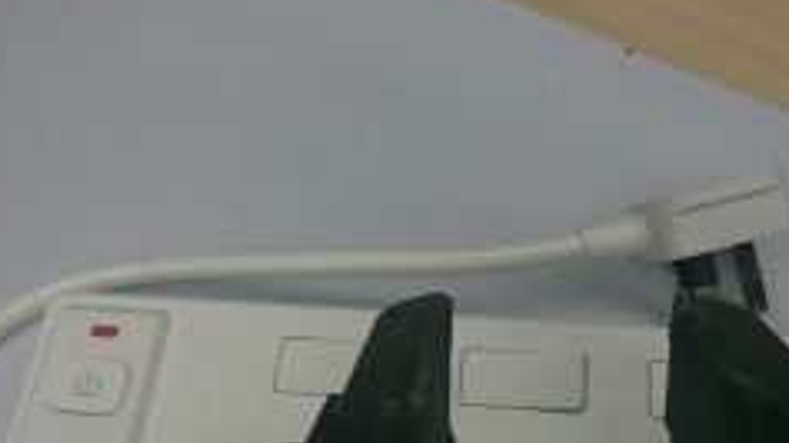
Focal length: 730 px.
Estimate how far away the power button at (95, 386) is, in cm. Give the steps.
Real size ≈ 2.0 cm
Opposite edges: (44, 386), (128, 386)
Apparent size = 128 - 44 = 84 px
Depth = focal length · real size / apparent size = 730 · 2.0 / 84 = 17.4 cm
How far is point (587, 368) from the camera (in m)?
0.17
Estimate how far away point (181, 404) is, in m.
0.17
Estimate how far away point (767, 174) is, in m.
0.17
